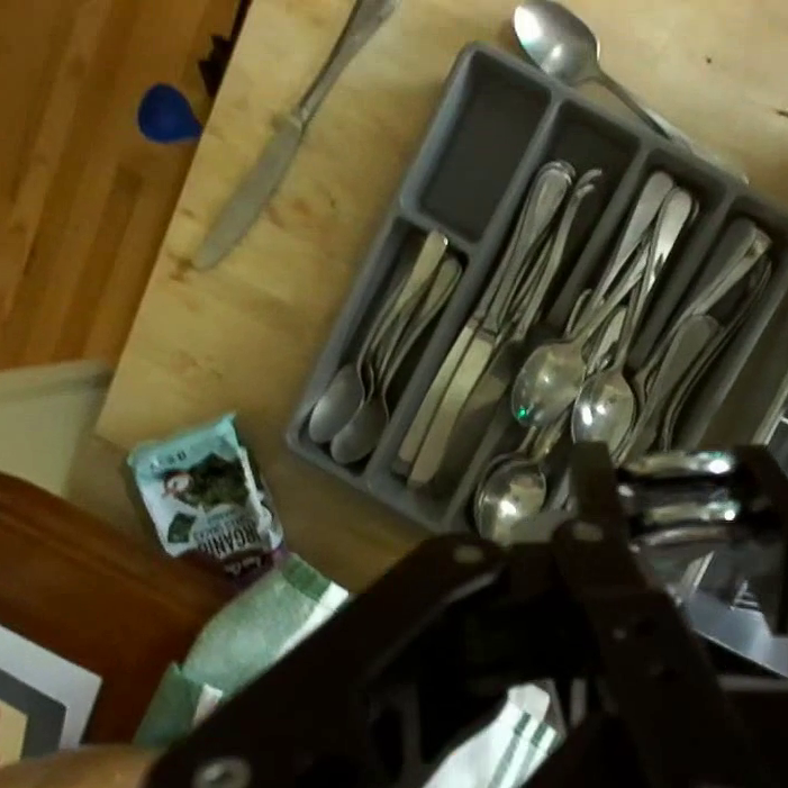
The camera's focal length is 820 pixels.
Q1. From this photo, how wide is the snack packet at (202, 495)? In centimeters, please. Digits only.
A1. 9.0

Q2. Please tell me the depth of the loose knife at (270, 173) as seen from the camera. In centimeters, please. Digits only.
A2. 60.1

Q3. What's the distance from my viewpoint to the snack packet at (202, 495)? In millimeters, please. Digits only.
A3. 610

